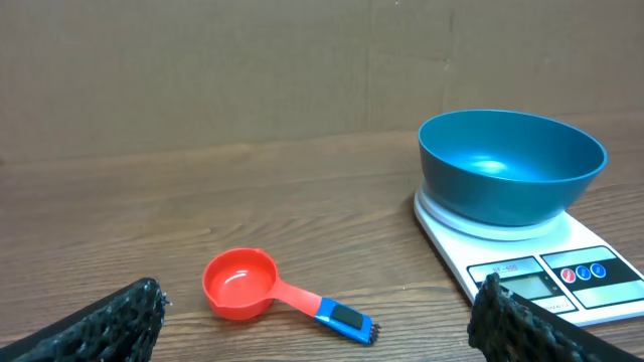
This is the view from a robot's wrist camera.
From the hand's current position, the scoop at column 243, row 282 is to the left.
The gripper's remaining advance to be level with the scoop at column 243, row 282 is 159 millimetres.
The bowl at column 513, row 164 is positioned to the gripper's right.
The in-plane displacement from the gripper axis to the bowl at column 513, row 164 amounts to 228 millimetres right and 80 millimetres down.
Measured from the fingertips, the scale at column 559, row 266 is 290 millimetres away.
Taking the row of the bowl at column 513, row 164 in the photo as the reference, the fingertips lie below it.
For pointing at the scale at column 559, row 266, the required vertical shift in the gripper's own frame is down.
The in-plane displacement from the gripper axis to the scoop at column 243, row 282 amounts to 74 millimetres left and 144 millimetres down.
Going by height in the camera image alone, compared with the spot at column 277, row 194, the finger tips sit lower.
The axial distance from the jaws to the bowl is 289 millimetres.
